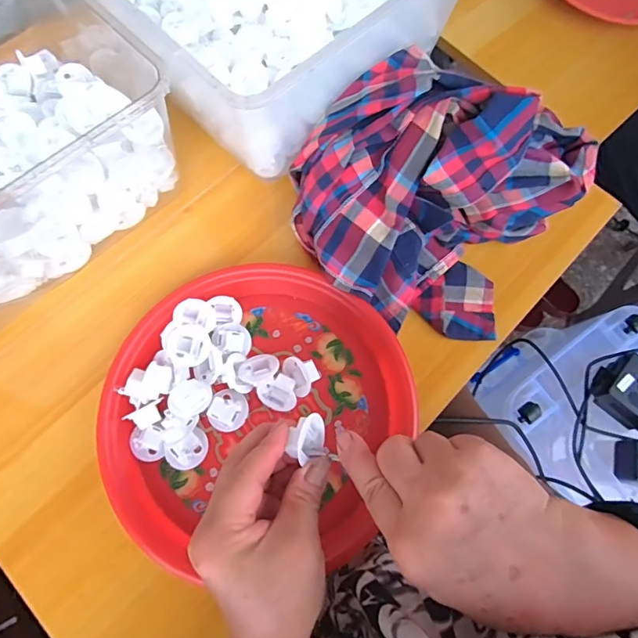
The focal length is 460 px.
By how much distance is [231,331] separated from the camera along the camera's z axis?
38.3 centimetres

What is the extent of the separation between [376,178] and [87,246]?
0.834 ft

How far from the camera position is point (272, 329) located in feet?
1.307

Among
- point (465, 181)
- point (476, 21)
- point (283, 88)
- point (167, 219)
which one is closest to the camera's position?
point (283, 88)

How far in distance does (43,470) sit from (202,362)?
0.146 metres

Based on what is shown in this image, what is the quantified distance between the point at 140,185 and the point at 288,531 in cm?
29.2

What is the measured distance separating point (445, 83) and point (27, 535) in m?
0.461

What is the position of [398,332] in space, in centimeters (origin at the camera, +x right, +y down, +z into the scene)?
(7.1, 1.1, 40.1)

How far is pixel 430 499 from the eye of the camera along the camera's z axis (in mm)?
223

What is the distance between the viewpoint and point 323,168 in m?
0.369

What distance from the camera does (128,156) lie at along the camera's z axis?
357 mm

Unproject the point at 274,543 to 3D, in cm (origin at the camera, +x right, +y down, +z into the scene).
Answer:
(-2.3, 11.7, 24.5)

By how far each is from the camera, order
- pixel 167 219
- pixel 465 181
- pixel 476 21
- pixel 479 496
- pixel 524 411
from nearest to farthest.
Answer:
pixel 479 496
pixel 465 181
pixel 167 219
pixel 476 21
pixel 524 411

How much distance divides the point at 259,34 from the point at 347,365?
0.291 metres

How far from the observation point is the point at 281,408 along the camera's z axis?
0.375 meters

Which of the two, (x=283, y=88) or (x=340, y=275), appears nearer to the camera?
(x=283, y=88)

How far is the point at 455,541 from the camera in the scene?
0.704 feet

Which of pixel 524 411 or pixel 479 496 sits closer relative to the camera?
pixel 479 496

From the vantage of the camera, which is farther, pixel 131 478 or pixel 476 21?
pixel 476 21

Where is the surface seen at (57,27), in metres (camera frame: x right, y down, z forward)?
(-0.264, -0.296, 0.455)

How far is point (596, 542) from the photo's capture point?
0.727ft

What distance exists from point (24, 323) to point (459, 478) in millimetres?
372

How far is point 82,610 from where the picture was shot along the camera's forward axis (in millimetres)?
341
